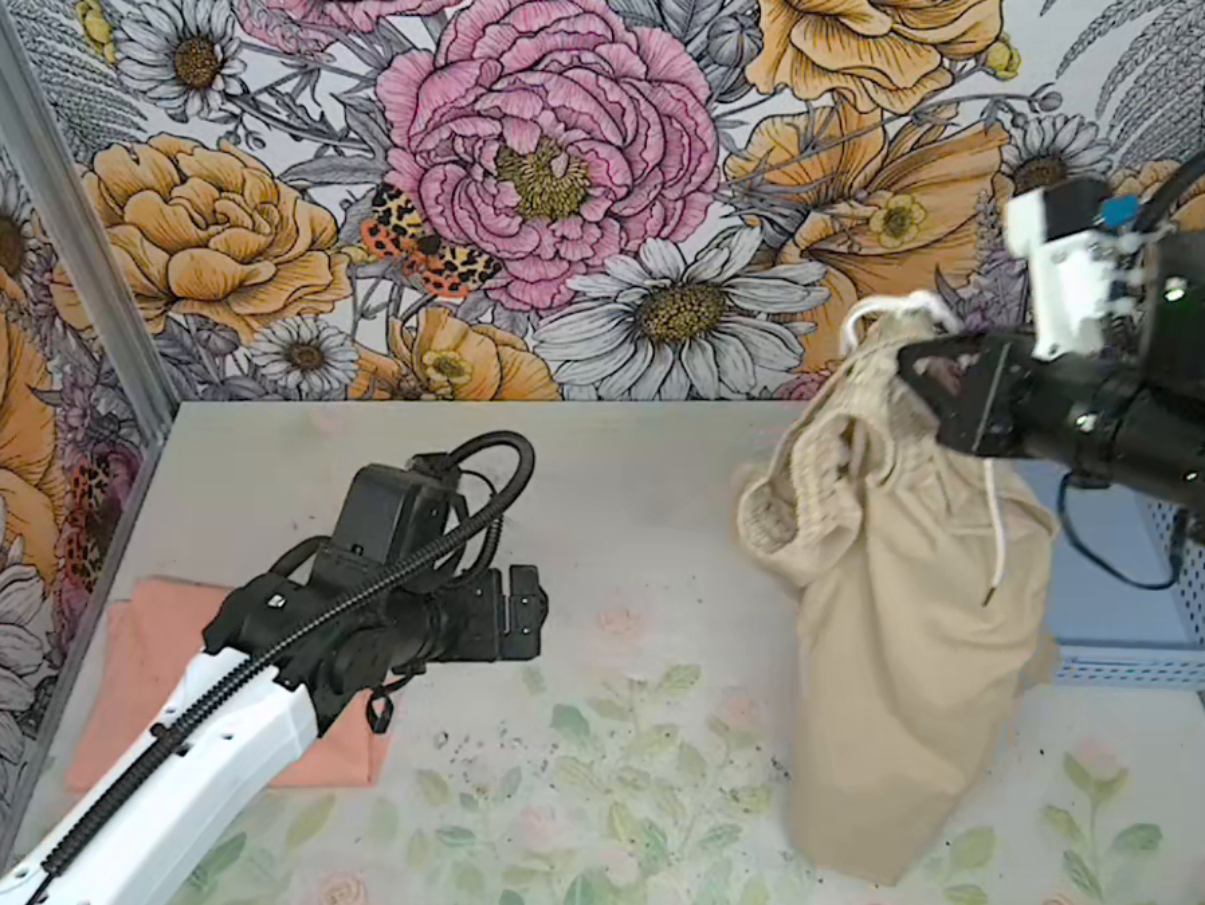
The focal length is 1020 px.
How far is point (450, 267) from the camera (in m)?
1.12
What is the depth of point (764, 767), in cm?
94.1
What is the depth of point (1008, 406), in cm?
53.4
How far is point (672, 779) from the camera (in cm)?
93.8
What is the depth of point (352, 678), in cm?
54.7
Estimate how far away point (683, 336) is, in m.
1.20
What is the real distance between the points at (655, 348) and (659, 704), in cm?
44.3
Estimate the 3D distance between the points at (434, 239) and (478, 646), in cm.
54.9
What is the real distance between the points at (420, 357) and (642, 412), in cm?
28.1
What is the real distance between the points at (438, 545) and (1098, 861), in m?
0.69
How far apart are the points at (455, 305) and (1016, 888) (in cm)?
81.8
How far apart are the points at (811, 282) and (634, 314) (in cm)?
20.3
